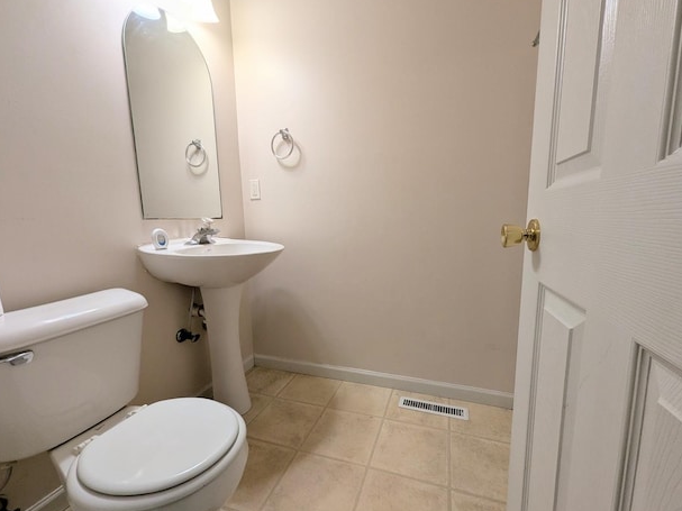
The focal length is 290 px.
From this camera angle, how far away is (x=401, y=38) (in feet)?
4.43

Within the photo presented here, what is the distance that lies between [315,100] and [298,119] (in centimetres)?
13

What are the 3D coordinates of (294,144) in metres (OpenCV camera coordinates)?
(-0.25, -0.61, 1.59)

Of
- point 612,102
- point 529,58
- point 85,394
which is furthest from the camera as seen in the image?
point 529,58

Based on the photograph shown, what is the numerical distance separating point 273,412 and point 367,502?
0.64m

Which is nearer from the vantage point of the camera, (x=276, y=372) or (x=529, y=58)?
(x=529, y=58)

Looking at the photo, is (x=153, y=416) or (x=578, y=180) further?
(x=153, y=416)

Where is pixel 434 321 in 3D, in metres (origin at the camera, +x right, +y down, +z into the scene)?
(0.49, 0.35, 1.51)

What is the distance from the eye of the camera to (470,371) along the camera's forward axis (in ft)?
4.87

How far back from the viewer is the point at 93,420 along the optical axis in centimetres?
87

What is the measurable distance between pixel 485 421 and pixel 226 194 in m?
1.77

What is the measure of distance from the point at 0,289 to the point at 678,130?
1388 millimetres

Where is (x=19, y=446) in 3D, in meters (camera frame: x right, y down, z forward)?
(-0.80, 0.48, 0.74)

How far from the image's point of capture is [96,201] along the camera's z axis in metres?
1.03

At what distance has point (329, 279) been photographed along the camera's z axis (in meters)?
1.66

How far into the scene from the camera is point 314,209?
63.6 inches

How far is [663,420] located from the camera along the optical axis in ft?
0.89

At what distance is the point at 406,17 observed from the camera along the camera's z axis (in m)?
1.33

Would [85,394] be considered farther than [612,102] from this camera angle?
Yes

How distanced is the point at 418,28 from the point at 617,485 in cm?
164

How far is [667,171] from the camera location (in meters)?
0.26

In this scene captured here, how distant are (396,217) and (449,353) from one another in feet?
2.51

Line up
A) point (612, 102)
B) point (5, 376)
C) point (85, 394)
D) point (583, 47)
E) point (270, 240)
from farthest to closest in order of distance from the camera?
1. point (270, 240)
2. point (85, 394)
3. point (5, 376)
4. point (583, 47)
5. point (612, 102)
